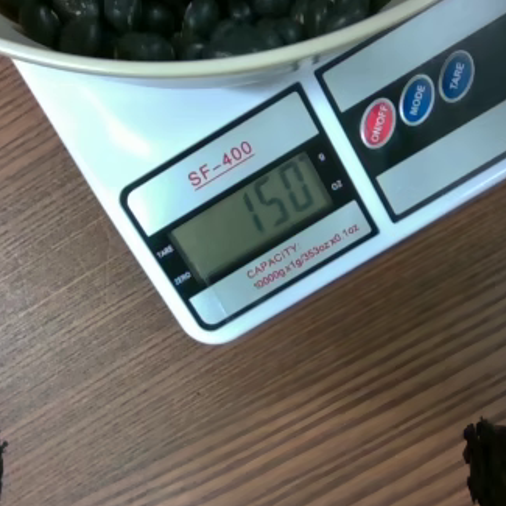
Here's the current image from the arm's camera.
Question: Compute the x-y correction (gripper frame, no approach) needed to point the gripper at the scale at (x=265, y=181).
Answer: right 0.6 cm, then up 2.6 cm

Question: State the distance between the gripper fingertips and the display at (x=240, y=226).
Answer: 8.5 cm

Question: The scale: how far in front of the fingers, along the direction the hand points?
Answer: 8.8 cm

